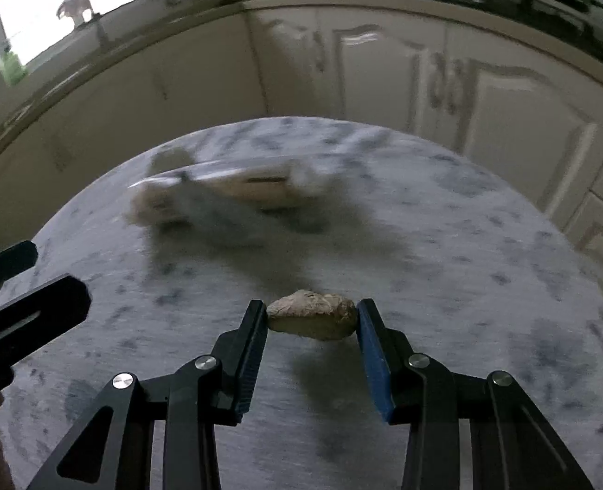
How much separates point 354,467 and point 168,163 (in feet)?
0.761

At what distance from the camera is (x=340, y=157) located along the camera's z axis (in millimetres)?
207

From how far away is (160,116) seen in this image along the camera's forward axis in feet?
2.932

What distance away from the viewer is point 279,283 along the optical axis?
0.152 meters

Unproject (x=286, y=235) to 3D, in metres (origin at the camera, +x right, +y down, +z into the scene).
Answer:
(-0.009, -0.006, 0.171)

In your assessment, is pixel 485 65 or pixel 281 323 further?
pixel 485 65

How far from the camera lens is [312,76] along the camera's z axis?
835 millimetres

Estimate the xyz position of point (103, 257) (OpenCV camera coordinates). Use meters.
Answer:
(-0.157, 0.011, 0.187)

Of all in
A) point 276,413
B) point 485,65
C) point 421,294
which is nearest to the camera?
point 276,413

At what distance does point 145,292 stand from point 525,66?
65.4cm

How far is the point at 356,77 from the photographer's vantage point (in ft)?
2.302

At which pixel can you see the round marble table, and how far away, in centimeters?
(478, 347), 11.2 centimeters

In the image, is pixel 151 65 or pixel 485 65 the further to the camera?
pixel 151 65

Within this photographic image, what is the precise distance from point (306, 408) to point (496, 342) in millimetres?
96

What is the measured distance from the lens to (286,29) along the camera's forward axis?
0.750 metres

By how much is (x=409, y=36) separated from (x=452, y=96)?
0.170m

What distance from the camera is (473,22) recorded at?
0.348m

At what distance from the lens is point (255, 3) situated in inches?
29.21
